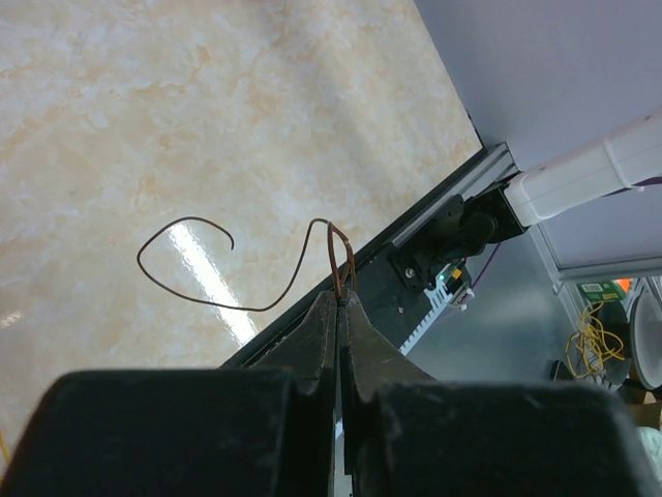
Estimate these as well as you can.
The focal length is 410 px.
From the lens, the spot at pixel (331, 358) is about 8.6 cm away.
From the lens, the spot at pixel (462, 438) is about 3.0 cm away.
From the lens, the spot at pixel (372, 207) is about 53.8 cm away.
From the lens, the spot at pixel (439, 209) is about 61.4 cm away.
